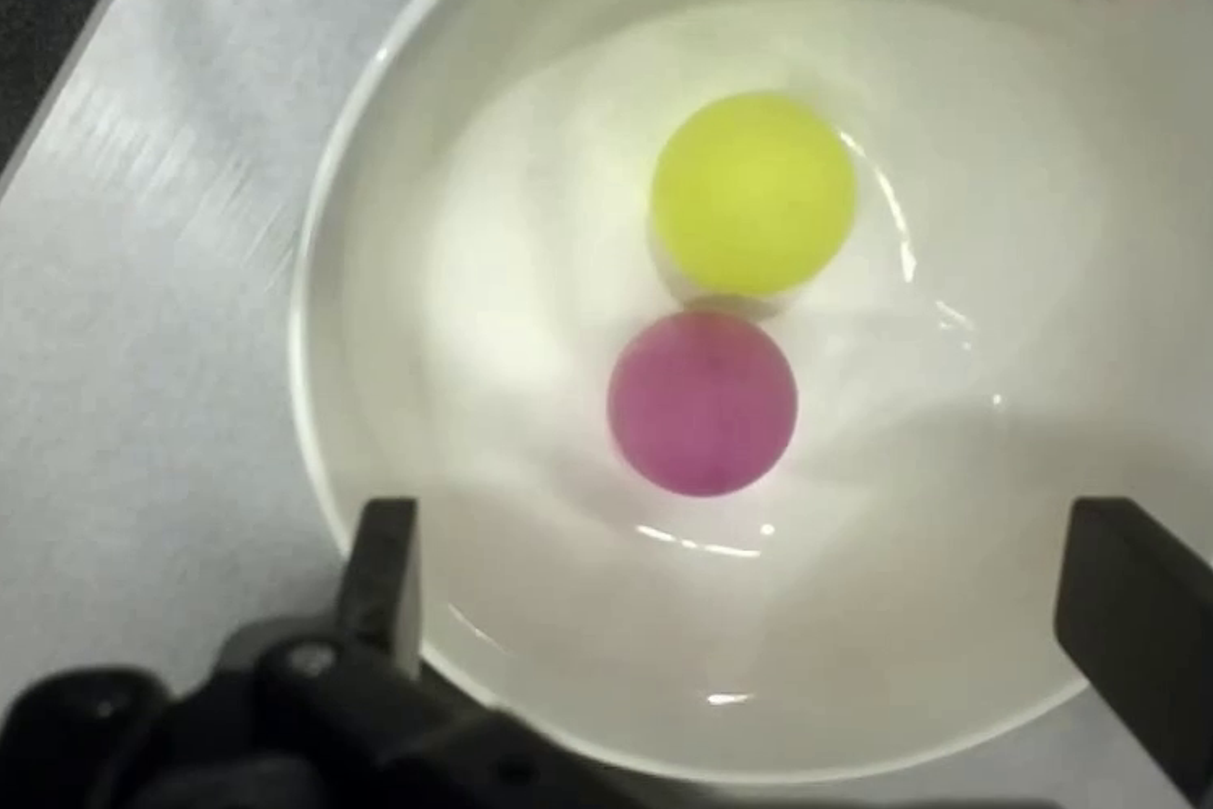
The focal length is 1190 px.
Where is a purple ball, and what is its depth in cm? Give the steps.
Location: (705, 405)
Edge pixels: (609, 386), (794, 423)
Size in the image = sqrt((794 - 609)^2 + (423 - 386)^2) = 189 px
True size ≈ 3.9 cm
Distance from the camera = focal length * true size / size in the image = 1190 * 3.9 / 189 = 24.6 cm
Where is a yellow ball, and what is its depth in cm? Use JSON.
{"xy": [751, 195], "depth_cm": 22.3}
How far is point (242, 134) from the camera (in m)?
0.264
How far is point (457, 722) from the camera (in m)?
0.099
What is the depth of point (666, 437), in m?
0.249
